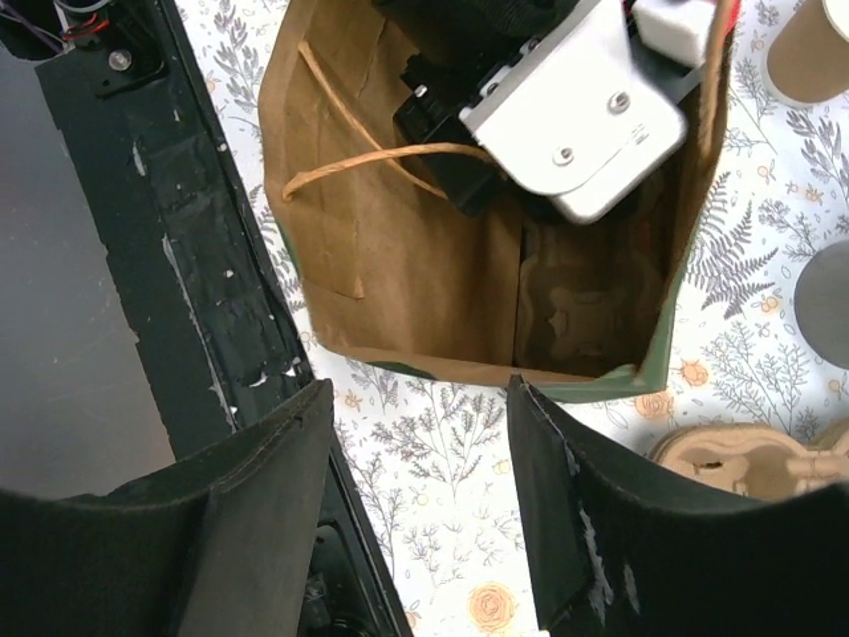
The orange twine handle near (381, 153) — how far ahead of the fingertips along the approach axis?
10.7 centimetres

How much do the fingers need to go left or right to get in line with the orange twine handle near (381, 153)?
left by 1.7 centimetres

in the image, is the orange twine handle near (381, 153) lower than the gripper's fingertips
no

